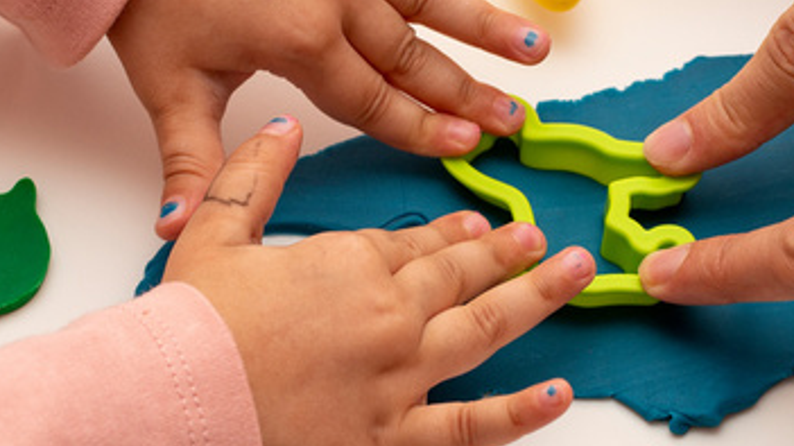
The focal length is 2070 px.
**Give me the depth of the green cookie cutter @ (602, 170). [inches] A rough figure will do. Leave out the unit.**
22

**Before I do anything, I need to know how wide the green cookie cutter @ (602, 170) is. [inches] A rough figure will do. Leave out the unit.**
2

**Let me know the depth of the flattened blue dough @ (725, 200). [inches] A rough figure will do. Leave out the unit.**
22

